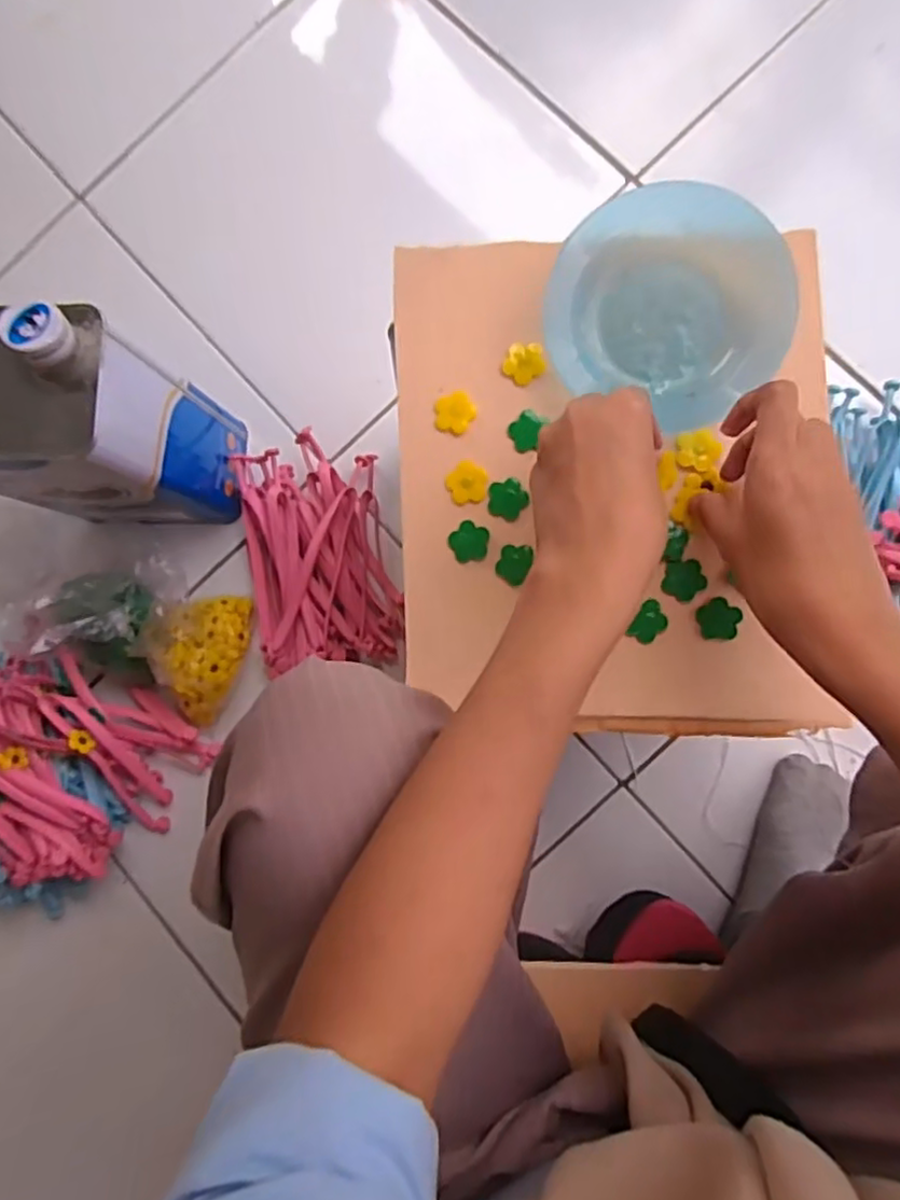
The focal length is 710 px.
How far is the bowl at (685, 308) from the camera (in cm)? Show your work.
Endpoints: (542, 308), (799, 308)
Real span: about 14.0 cm
Span in the image = 799 - 542 = 257 px
Depth = focal length * real span / span in the image = 710 * 14.0 / 257 = 38.7 cm
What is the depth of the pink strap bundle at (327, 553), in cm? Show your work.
Endpoints: (304, 429), (340, 660)
Real span: about 21.3 cm
Span in the image = sqrt((340 - 304)^2 + (660 - 429)^2) = 234 px
Depth = focal length * real span / span in the image = 710 * 21.3 / 234 = 64.6 cm
